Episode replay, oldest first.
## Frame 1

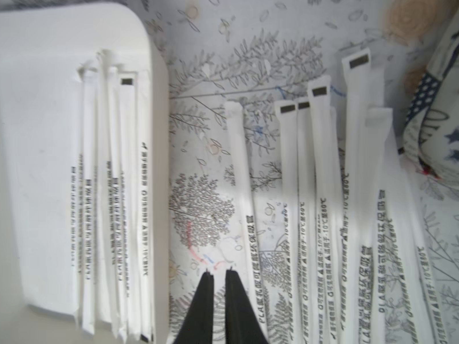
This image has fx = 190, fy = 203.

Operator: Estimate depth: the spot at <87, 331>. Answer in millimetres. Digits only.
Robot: 182
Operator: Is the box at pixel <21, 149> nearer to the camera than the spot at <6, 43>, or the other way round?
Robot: spot at <6, 43>
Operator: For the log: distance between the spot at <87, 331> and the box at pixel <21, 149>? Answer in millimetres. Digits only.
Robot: 176
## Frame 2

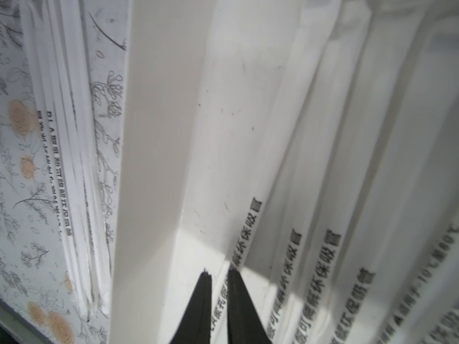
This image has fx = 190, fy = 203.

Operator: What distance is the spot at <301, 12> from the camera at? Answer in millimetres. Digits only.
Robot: 78
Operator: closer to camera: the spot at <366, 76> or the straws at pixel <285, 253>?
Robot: spot at <366, 76>
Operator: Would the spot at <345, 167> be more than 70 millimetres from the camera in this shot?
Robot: Yes
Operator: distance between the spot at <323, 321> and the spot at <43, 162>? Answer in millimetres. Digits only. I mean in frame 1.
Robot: 275
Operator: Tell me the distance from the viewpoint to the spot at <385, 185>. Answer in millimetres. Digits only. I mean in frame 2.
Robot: 81
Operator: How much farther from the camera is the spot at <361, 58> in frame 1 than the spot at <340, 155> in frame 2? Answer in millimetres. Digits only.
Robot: 40
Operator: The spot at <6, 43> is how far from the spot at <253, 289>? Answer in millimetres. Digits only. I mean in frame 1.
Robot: 275
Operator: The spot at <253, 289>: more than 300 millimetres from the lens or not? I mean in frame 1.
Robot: No
